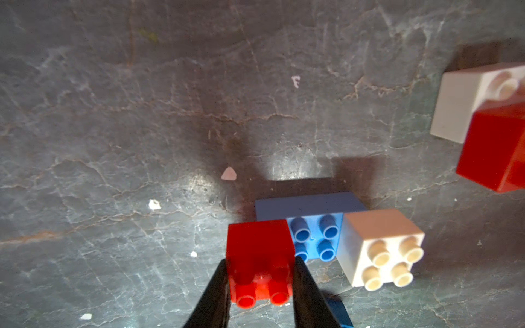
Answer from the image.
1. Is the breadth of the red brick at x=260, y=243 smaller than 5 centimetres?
Yes.
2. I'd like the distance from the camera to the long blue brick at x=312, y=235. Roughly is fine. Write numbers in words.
Eleven centimetres.
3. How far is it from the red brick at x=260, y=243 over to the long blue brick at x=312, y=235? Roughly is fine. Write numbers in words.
Four centimetres.
